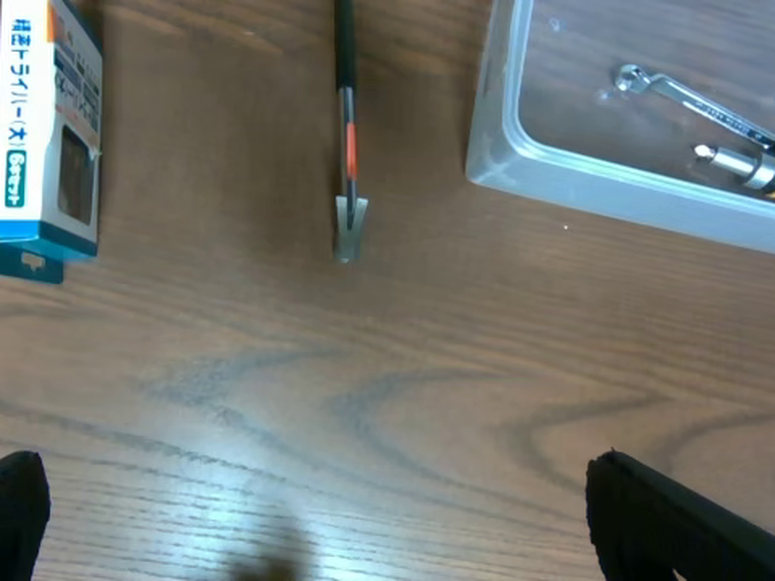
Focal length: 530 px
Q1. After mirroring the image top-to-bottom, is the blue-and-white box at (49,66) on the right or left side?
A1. left

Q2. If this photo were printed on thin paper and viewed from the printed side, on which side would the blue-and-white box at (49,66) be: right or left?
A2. left

